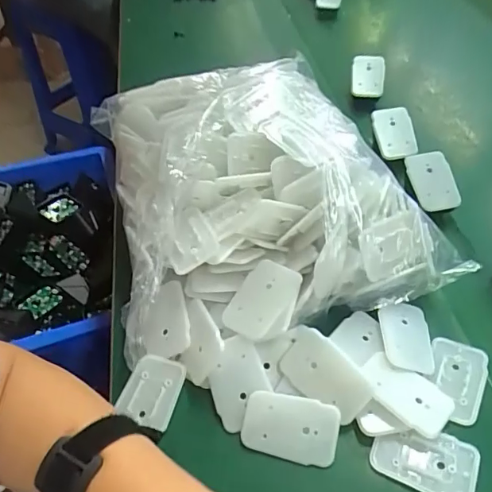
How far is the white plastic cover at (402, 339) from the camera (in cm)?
38.8
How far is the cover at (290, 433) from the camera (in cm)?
34.6
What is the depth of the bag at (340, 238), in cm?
44.7
